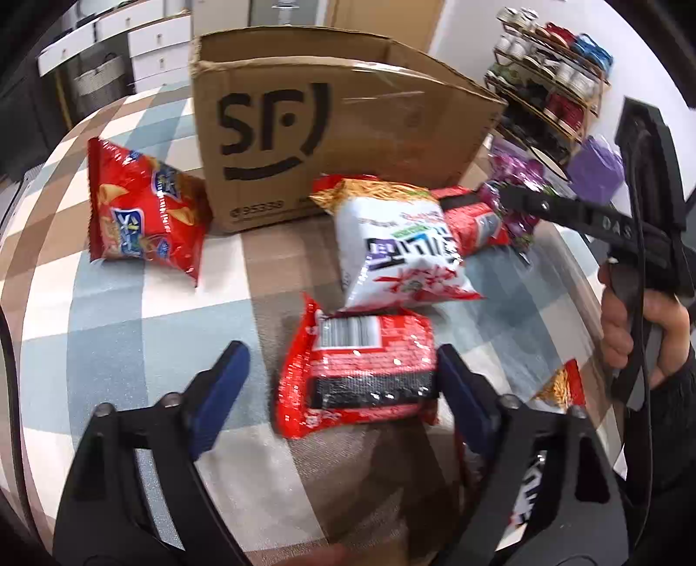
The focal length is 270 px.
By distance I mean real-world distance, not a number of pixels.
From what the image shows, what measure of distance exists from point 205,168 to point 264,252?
63mm

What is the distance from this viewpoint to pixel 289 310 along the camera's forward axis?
0.139 m

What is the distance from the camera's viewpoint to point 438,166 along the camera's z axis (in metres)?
0.174

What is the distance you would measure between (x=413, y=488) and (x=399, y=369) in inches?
2.70

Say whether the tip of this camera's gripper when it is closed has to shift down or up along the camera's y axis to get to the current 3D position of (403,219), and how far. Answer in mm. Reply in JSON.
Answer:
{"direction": "up", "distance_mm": 62}

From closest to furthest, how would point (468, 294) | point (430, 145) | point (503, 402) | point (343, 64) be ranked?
point (503, 402)
point (343, 64)
point (468, 294)
point (430, 145)

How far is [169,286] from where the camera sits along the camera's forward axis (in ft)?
0.435

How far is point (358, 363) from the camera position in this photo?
103 millimetres

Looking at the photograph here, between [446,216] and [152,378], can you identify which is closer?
[152,378]

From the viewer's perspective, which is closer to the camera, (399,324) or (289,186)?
(399,324)

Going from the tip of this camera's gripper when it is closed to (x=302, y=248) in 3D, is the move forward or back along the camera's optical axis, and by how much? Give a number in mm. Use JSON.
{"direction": "forward", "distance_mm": 32}

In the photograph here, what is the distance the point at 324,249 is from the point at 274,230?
0.035 metres

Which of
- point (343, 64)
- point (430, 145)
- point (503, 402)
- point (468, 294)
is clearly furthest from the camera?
point (430, 145)

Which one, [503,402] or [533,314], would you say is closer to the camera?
[503,402]

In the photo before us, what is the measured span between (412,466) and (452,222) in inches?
5.55

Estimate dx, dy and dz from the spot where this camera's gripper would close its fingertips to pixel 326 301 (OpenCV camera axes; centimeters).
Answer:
(-0.8, -2.0, 1.6)

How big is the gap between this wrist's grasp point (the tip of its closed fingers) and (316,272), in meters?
0.046

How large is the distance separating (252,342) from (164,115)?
1.069 feet

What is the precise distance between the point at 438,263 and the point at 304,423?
93 mm

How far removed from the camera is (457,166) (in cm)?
18.3

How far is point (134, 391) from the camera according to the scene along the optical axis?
0.097 metres

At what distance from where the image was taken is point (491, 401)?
6.8 cm

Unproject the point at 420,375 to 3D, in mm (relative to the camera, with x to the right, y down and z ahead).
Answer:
(33, 42, 104)

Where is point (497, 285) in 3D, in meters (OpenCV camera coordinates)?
(0.115, 0.008, 0.174)

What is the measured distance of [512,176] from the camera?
179 millimetres

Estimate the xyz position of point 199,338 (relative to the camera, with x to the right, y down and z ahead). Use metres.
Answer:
(-0.073, 0.033, 0.122)

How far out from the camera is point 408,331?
111 millimetres
